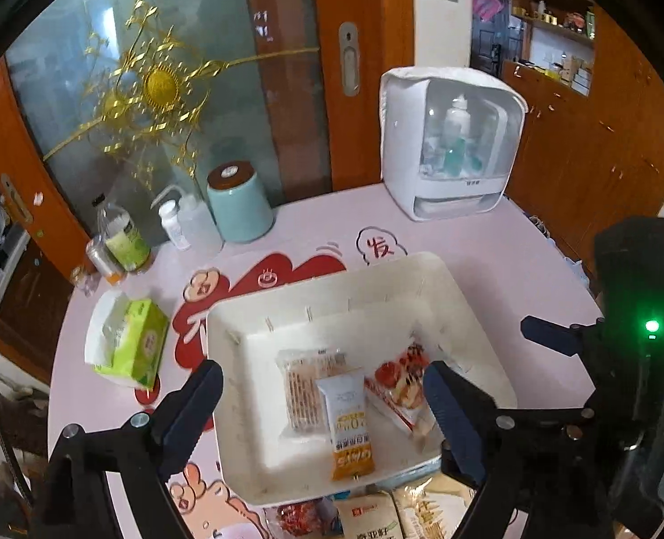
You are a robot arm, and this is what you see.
Of the white tray at column 441, row 305 and the surface at column 320, row 153, which has the smaller depth? Answer: white tray at column 441, row 305
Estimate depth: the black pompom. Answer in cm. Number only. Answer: No black pompom in view.
Give the pixel coordinates of a teal canister. Answer: column 239, row 201
in the picture how much farther away the surface at column 555, row 251 is than the green tissue pack at column 136, row 342
Answer in cm. Number only. Answer: 16.6
How much distance separates the camera from the surface at column 339, row 281 (cm)? Number only. Answer: 35.4
Say which is nearer to the lens: the surface at column 316, row 90 or the surface at column 465, row 319. Answer: surface at column 465, row 319
